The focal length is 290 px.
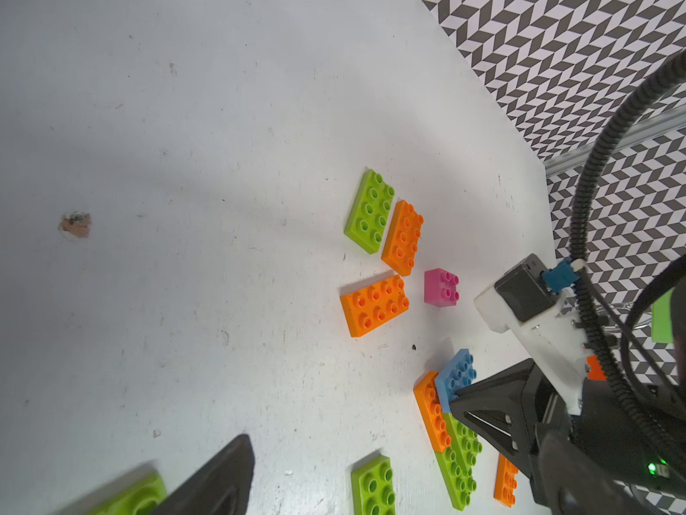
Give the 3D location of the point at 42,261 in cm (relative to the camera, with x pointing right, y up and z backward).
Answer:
(-12.1, -0.2, -13.7)

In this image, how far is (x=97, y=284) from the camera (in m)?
0.145

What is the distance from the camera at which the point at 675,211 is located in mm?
529

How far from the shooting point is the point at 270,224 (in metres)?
0.200

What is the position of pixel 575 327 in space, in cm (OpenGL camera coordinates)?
(15.1, -4.2, -16.6)

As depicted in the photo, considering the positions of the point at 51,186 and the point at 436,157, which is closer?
the point at 51,186

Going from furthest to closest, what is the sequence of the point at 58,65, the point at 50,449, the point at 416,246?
the point at 416,246 → the point at 58,65 → the point at 50,449

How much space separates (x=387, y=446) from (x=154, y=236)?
0.693 feet

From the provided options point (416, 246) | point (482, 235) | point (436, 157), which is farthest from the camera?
point (482, 235)

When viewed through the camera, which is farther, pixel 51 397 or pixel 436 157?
pixel 436 157

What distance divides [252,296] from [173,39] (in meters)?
0.143

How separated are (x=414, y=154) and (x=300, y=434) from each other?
278 millimetres

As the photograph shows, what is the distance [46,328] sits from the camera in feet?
0.436

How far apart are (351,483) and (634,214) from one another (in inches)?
31.75

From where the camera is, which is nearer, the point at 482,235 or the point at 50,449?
the point at 50,449

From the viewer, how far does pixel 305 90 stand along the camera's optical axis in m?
0.241

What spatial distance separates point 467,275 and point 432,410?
0.171 metres

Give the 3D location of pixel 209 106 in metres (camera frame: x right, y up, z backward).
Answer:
(-0.077, 0.083, -0.192)

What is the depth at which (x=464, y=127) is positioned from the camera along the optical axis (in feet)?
1.377

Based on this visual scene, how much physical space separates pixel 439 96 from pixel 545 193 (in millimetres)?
446

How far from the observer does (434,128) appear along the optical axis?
363mm

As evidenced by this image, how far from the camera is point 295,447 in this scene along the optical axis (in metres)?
0.181

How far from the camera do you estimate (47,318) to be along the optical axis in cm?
13.4
